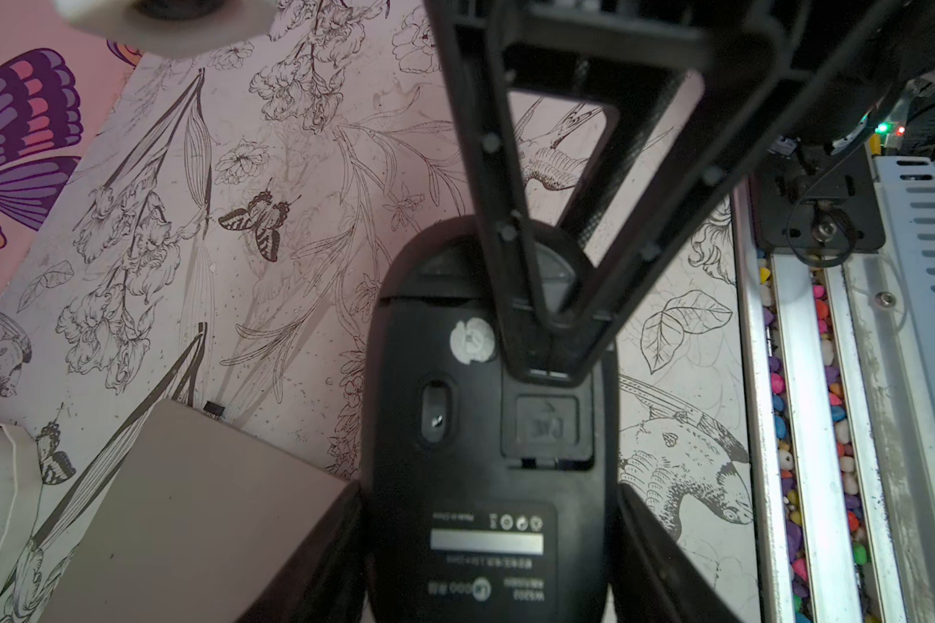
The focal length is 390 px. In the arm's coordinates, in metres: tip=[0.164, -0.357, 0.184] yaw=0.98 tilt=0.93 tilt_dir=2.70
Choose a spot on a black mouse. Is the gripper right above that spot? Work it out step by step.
Black mouse: at (487, 454)
Spot straight below the gripper: (491, 504)
Error right in the picture ≈ 0.003 m
Error up in the picture ≈ 0.009 m
Picture right, in the arm's axes = (cos(yaw), sin(yaw)) = (cos(0.98), sin(0.98)) = (0.557, 0.830)
Picture up, in the arm's axes = (-sin(yaw), cos(yaw)) = (-0.830, 0.557)
Move = error right × picture right + error up × picture up = 0.003 × (0.557, 0.830) + 0.009 × (-0.830, 0.557) = (-0.006, 0.008) m
Target = tip + move = (0.164, -0.357) + (-0.006, 0.008) = (0.158, -0.349) m
Length of the move = √((-0.006)² + 0.008²) = 0.010 m
Lined up (within 0.02 m)? 0.010 < 0.02, so yes
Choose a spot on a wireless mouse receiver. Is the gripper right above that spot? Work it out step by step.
Wireless mouse receiver: at (212, 409)
Spot straight below the gripper: (491, 504)
Error right in the picture ≈ -0.258 m
Error up in the picture ≈ 0.054 m
Picture right, in the arm's axes = (cos(yaw), sin(yaw)) = (cos(0.98), sin(0.98)) = (0.557, 0.830)
Picture up, in the arm's axes = (-sin(yaw), cos(yaw)) = (-0.830, 0.557)
Move = error right × picture right + error up × picture up = -0.258 × (0.557, 0.830) + 0.054 × (-0.830, 0.557) = (-0.189, -0.184) m
Target = tip + move = (0.164, -0.357) + (-0.189, -0.184) = (-0.025, -0.541) m
Length of the move = √((-0.189)² + (-0.184)²) = 0.264 m
Lined up (within 0.02 m)? 0.264 ≥ 0.02, so no
